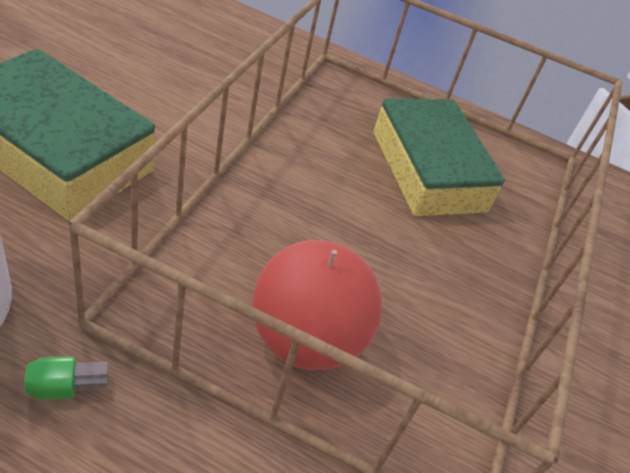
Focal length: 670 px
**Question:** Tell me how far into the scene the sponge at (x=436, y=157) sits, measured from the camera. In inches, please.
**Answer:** Approx. 17.6 in

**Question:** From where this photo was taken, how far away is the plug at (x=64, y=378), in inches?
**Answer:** Approx. 12.0 in

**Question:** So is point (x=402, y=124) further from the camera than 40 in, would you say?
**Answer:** No

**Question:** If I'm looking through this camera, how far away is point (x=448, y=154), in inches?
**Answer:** Approx. 17.8 in

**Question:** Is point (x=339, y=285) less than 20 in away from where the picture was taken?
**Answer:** Yes

